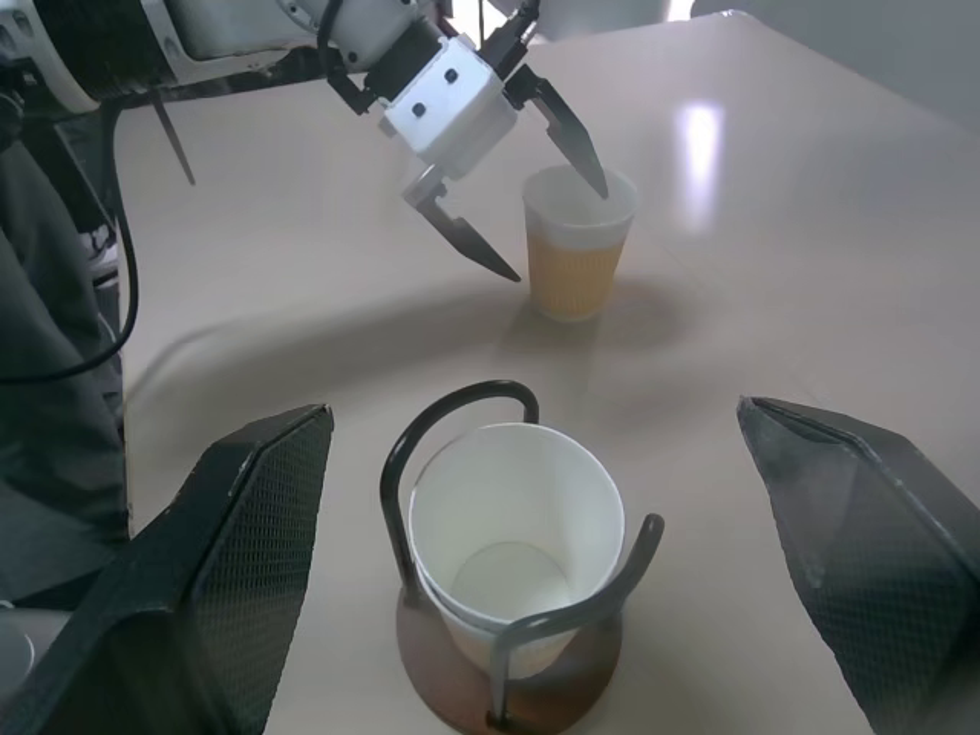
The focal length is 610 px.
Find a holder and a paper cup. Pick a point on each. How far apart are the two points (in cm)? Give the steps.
Holder: at (475, 703), depth ~ 25.9 cm
Paper cup: at (576, 228), depth ~ 35.4 cm
Gap across the image ~ 23.4 cm
Depth gap = 35.4 - 25.9 = 9.5 cm
Straight-line distance = sqrt(gap across the image**2 + depth gap**2) = sqrt(23.4**2 + 9.5**2) = 25.3 cm
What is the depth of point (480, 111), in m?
0.274
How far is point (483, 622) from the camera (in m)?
0.199
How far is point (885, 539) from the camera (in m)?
0.067
